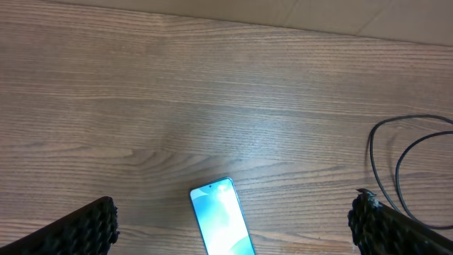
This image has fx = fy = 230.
Could you tell me how far to the left or right the phone is from the fingers?
=> Left: 0.3 inches
Depth estimate for the phone, please.
[A] 9.4 inches
[B] 5.9 inches
[C] 15.0 inches
=> [C] 15.0 inches
